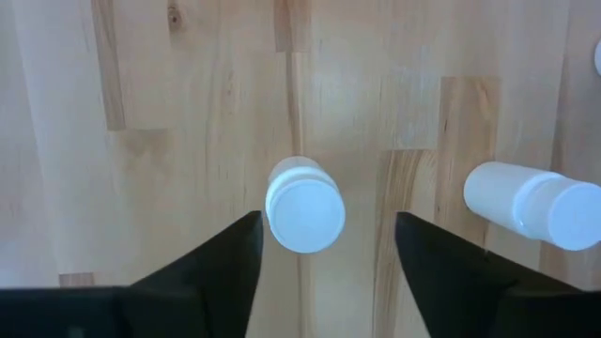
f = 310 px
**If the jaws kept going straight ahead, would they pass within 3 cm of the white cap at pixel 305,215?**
yes

